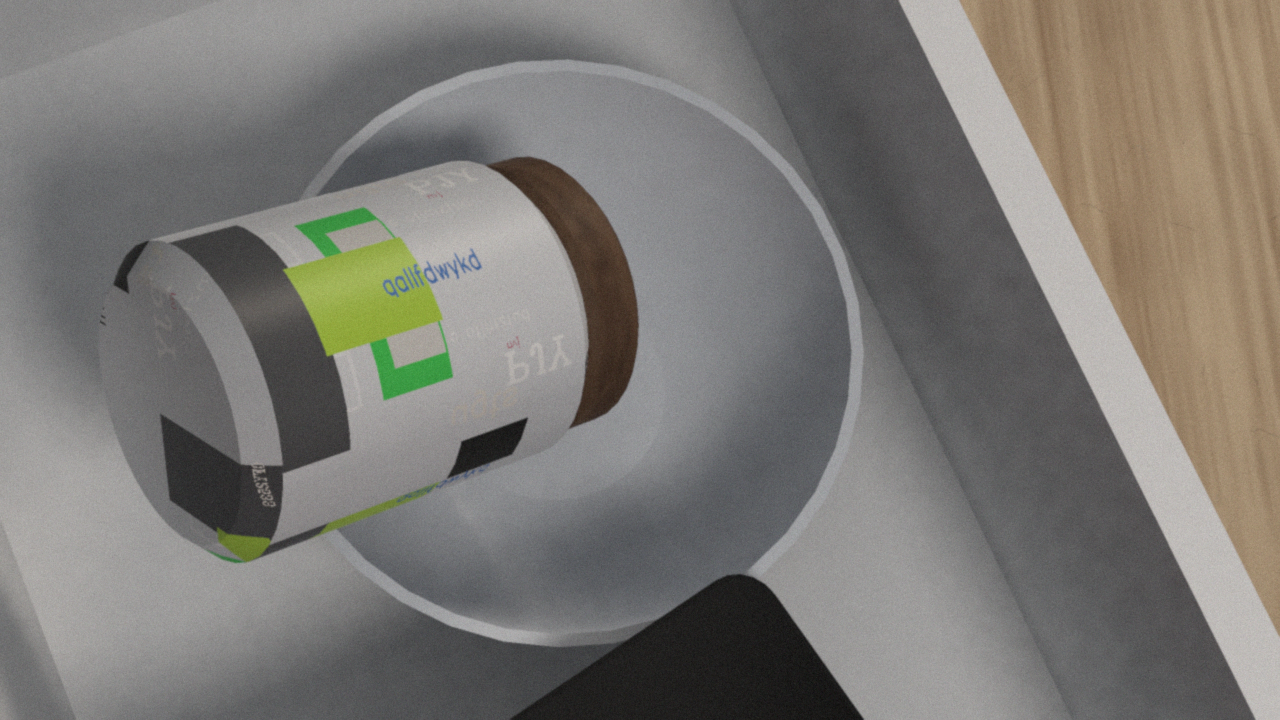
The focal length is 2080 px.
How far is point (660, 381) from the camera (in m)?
0.555
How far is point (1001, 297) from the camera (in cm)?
47.5
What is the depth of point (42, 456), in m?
0.540
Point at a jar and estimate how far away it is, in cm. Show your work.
Location: (363, 348)
Edges: (115, 432), (619, 243)
Apparent size = sqrt((619 - 115)^2 + (432 - 243)^2) = 538 px
True size ≈ 12.0 cm
Depth = focal length * true size / apparent size = 2080 * 12.0 / 538 = 46.4 cm
